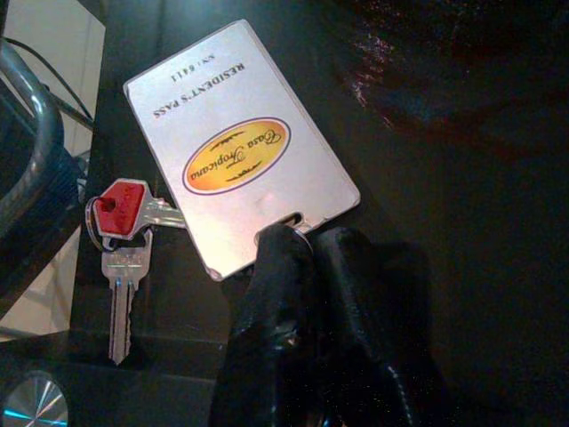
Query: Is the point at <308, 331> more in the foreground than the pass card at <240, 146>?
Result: yes
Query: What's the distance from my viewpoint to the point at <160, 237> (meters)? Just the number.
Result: 0.144
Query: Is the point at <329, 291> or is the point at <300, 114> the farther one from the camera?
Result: point at <300, 114>
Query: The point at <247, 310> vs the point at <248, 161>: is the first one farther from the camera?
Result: no
